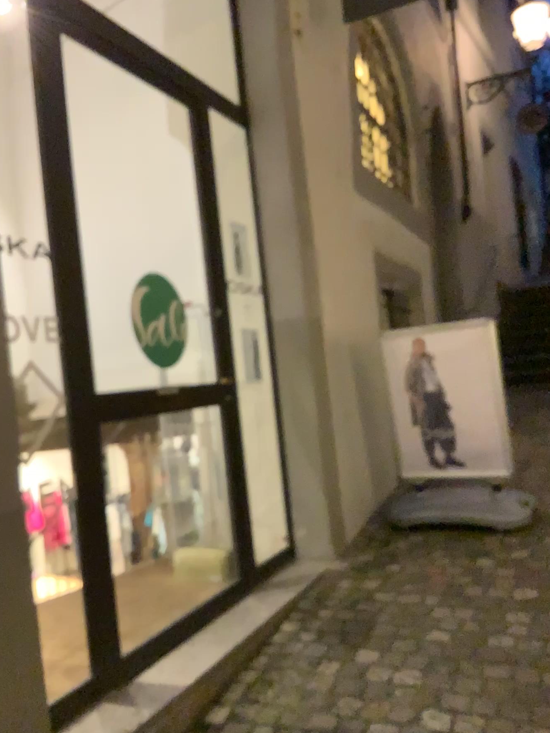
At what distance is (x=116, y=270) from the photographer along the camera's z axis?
4720 millimetres

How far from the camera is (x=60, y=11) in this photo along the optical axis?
2389 millimetres

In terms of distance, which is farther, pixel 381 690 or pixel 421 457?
pixel 421 457

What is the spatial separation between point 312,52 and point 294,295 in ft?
5.50

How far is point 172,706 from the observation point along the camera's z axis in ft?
7.09

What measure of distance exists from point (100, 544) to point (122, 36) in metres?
1.99

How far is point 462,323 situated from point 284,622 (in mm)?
1912

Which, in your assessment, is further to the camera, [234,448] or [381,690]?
[234,448]

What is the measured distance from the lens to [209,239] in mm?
3227

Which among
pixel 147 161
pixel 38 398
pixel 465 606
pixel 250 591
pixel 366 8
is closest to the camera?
pixel 38 398

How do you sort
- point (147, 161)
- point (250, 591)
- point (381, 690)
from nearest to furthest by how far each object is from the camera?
point (381, 690) < point (250, 591) < point (147, 161)

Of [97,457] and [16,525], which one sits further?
[97,457]

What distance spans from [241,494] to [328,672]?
1002 millimetres

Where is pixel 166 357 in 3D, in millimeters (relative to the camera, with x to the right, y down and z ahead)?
(-441, -36, 2722)

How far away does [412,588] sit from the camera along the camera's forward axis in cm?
306

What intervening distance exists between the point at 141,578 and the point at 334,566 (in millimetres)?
1007

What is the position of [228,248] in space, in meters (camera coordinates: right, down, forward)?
(-0.26, -0.66, 3.74)

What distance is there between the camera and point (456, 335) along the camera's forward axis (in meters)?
3.76

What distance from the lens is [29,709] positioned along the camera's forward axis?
1.64 m

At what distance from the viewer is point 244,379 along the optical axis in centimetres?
365

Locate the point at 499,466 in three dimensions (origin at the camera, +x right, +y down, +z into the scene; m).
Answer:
(1.28, 0.57, 3.83)

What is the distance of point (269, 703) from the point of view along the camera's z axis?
2.28m

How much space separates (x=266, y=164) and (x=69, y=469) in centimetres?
214
